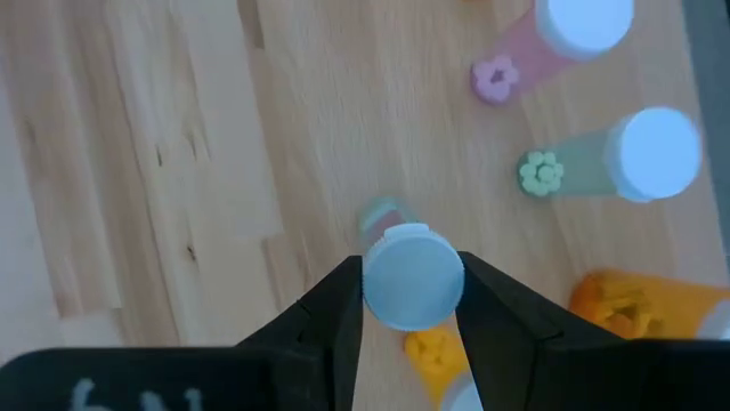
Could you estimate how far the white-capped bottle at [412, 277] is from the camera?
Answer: 8.9 cm
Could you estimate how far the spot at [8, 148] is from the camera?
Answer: 26.9 cm
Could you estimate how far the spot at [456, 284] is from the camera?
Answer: 9.0 cm
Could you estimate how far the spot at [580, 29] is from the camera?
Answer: 10.2 cm
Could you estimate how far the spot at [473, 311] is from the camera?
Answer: 8.8 cm
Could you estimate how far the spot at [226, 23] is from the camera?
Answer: 29.1 cm
